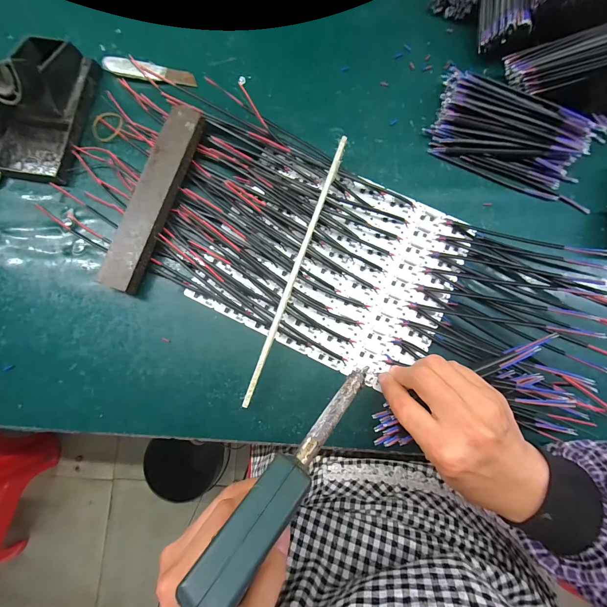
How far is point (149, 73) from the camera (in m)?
0.320
